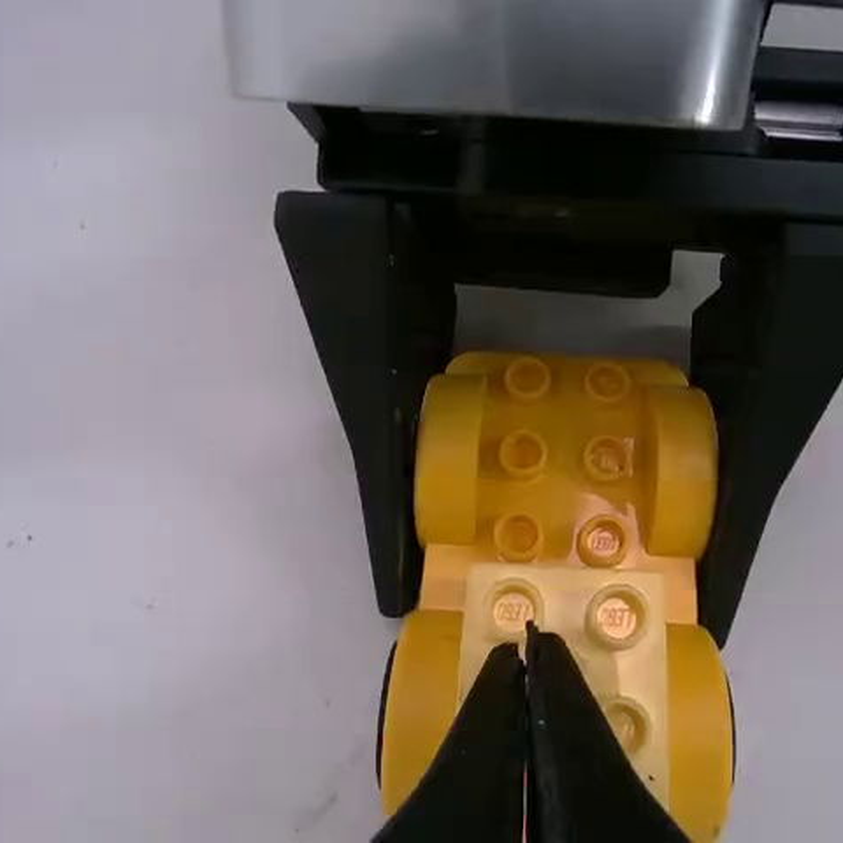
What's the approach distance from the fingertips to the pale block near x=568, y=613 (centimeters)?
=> 1.6 cm
